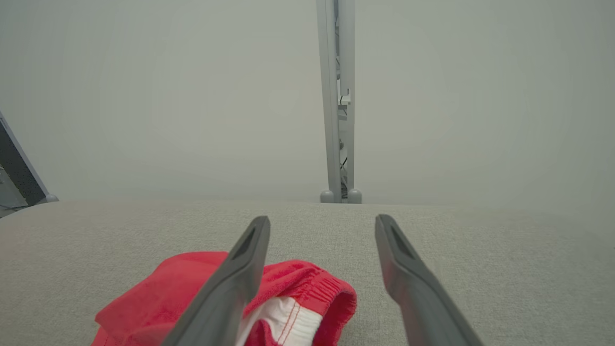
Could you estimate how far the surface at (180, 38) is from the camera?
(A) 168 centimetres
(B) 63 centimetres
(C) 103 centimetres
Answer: B
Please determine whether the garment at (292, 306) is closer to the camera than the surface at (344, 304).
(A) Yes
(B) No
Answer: A
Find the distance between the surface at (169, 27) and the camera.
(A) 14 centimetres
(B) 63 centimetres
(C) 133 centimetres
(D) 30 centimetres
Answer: B
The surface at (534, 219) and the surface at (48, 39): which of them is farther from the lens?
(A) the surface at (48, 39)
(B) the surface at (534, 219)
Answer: A
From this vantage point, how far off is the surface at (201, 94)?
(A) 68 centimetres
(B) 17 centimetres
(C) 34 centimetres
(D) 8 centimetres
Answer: A
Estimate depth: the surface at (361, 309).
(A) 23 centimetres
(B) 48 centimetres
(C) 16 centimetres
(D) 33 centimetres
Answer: A
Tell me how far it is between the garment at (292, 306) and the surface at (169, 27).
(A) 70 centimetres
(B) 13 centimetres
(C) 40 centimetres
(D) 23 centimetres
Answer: A
